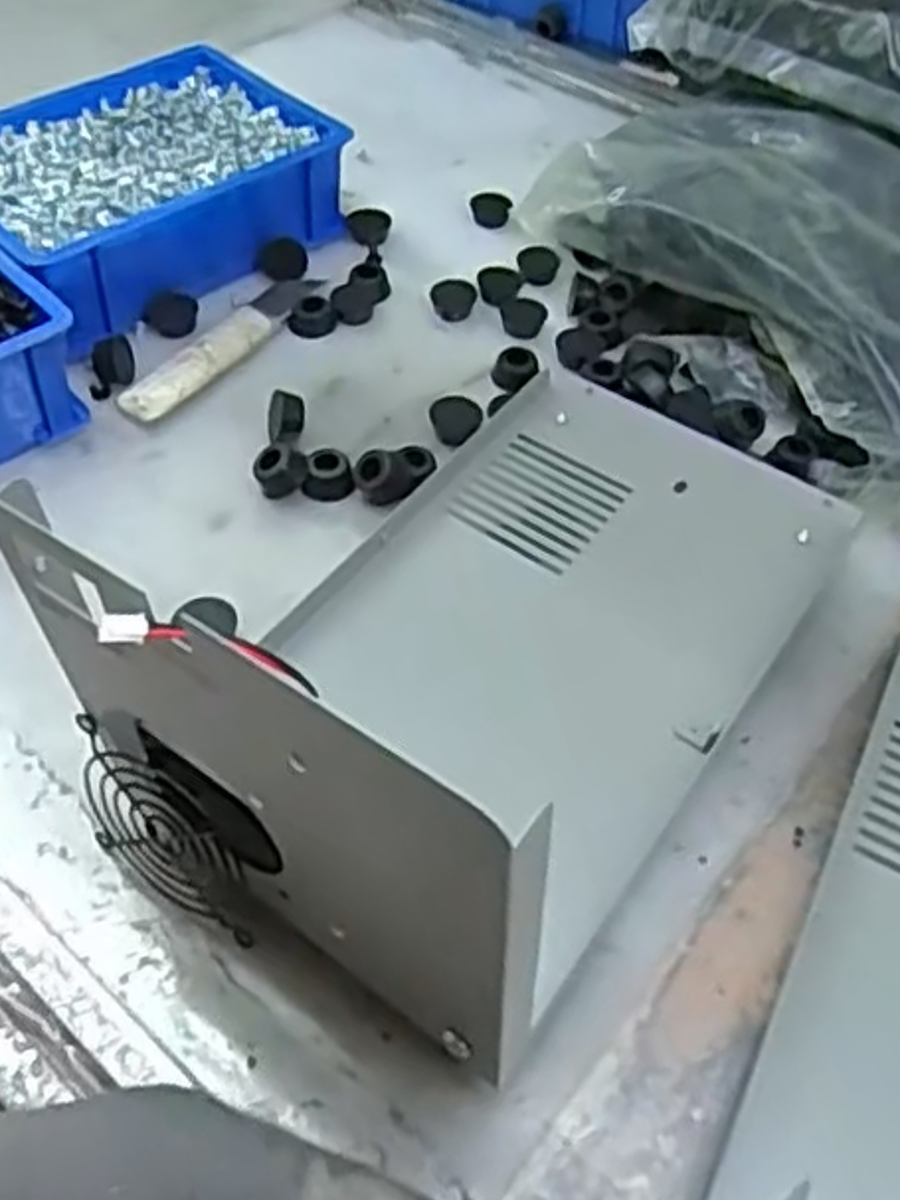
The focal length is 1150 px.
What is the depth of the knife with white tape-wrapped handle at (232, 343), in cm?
57.7
